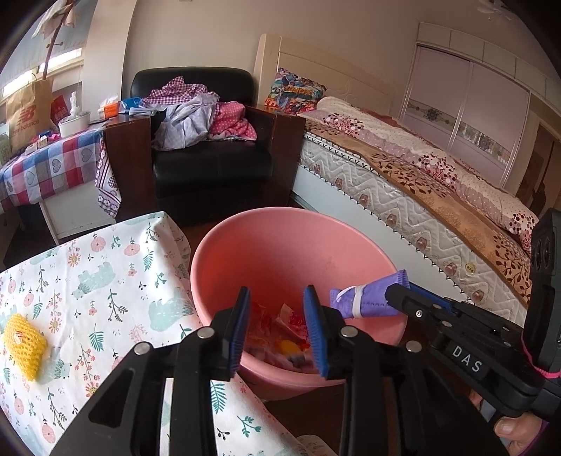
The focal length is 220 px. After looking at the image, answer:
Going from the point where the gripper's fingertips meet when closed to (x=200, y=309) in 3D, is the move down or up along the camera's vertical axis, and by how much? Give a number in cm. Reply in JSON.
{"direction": "down", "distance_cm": 2.0}

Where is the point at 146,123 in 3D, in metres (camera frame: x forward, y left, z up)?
(0.594, 0.484, 0.417)

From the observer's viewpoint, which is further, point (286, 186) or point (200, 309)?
point (286, 186)

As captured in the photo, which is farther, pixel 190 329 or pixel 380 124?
pixel 380 124

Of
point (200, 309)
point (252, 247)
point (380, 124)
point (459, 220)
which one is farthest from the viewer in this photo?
point (380, 124)

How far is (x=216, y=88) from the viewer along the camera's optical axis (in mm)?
1056

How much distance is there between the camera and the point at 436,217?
60.4 centimetres

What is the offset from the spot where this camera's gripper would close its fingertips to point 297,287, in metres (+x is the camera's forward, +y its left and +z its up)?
(0.229, -0.031, -0.048)

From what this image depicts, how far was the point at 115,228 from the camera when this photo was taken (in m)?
0.23

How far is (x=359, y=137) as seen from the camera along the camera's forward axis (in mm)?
996

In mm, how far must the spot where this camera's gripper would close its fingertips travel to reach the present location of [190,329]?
98

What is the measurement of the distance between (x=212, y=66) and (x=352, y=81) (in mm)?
1317

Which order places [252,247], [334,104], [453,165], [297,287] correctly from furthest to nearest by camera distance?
[334,104], [453,165], [297,287], [252,247]

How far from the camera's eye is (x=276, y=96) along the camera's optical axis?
1257mm

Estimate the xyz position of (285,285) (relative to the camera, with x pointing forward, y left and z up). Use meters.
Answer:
(0.357, -0.010, -0.079)

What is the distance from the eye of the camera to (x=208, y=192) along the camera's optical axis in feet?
3.01

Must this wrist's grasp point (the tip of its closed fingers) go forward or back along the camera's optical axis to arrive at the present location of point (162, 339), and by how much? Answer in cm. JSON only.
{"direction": "forward", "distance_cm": 2.9}

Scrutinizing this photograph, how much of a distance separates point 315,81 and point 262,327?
1783 mm

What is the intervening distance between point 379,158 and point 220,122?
0.76 m

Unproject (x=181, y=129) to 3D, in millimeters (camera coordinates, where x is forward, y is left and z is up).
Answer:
(772, 420, 464)

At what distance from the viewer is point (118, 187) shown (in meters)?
0.66

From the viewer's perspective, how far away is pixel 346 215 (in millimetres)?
970

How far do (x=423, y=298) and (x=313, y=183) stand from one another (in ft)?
3.37

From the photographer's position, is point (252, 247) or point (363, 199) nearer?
point (252, 247)

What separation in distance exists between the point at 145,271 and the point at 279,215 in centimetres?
18.4

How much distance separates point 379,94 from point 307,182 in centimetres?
182.5

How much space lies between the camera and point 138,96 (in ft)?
2.65
